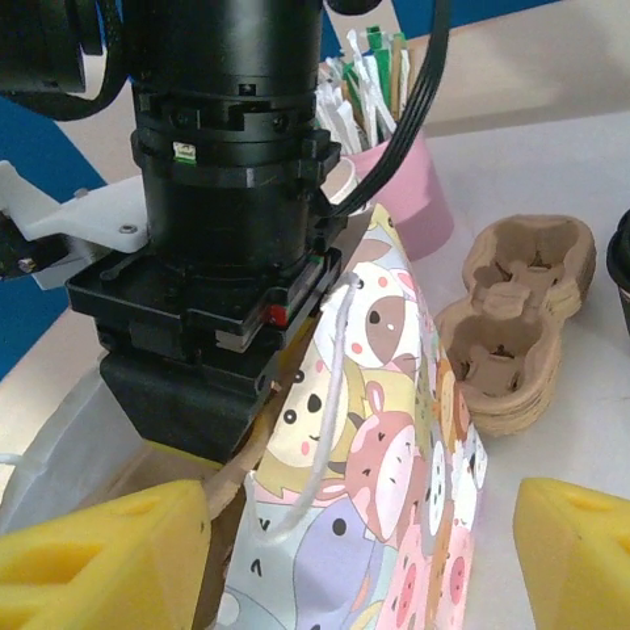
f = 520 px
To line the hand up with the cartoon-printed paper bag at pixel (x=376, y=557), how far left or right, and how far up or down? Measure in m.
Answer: 0.007 to the right and 0.104 down
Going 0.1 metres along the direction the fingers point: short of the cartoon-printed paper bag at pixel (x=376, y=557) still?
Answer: Nope.
